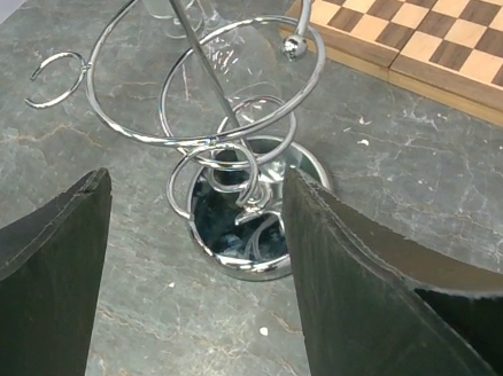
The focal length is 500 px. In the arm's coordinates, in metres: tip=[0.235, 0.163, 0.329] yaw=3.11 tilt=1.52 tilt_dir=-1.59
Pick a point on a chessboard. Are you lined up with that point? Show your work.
Chessboard: pixel (477, 41)
Where the gripper would land if it went straight down: (322, 366)
Error right in the picture ≈ 0.193 m
Error up in the picture ≈ 0.272 m
Picture right, in the arm's axes = (cos(yaw), sin(yaw)) = (cos(3.11), sin(3.11)) = (-1.000, 0.032)
Picture up, in the arm's axes = (-sin(yaw), cos(yaw)) = (-0.032, -1.000)
Move = error right × picture right + error up × picture up = 0.193 × (-1.000, 0.032) + 0.272 × (-0.032, -1.000) = (-0.202, -0.266) m
Goal = tip + move = (0.235, 0.163) + (-0.202, -0.266) = (0.033, -0.103) m
Distance to move = √((-0.202)² + (-0.266)²) = 0.334 m
Lined up (within 0.02 m)? 0.334 ≥ 0.02, so no
